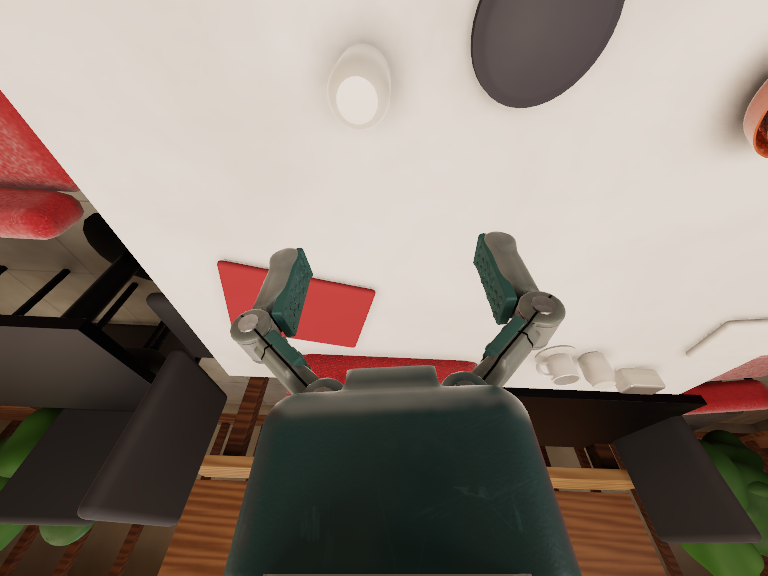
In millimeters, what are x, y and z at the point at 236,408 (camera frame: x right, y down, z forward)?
(-1676, 1370, 3200)

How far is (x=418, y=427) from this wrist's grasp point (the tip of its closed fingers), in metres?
0.078

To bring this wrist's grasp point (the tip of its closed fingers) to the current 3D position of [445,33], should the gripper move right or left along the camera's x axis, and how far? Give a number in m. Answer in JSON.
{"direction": "right", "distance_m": 0.064}

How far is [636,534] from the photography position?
158.5cm

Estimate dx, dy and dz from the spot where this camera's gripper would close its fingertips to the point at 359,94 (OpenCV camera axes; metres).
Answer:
(-0.026, -0.168, 0.147)

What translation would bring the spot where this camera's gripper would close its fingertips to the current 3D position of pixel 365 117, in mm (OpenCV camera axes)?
(-21, -155, 161)

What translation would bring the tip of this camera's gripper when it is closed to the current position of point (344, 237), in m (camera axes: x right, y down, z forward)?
(-0.074, -0.077, 0.390)

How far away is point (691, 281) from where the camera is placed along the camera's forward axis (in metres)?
0.574

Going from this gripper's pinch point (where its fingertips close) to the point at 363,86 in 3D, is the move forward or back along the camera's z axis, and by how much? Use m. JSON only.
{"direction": "forward", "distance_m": 0.142}

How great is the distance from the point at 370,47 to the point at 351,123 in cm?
9.3

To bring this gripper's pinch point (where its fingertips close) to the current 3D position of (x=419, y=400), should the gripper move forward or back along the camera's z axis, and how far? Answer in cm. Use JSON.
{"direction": "back", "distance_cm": 6.1}

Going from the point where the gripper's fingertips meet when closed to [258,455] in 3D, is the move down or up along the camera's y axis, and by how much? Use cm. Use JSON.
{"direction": "down", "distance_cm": 4.7}

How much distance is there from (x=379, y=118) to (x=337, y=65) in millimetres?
58

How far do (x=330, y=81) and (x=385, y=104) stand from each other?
56 millimetres

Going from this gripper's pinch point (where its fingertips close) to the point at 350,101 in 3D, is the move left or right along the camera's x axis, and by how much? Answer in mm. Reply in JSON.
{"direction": "left", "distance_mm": 35}

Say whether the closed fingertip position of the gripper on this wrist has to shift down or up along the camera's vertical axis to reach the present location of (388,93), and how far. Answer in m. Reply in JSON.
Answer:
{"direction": "up", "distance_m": 0.177}

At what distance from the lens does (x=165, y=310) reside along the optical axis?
1.084m

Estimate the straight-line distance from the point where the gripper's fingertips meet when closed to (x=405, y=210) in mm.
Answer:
366

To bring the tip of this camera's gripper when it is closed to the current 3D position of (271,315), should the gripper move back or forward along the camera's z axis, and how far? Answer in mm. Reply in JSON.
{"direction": "back", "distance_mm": 20}

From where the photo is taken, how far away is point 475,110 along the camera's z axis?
0.357m
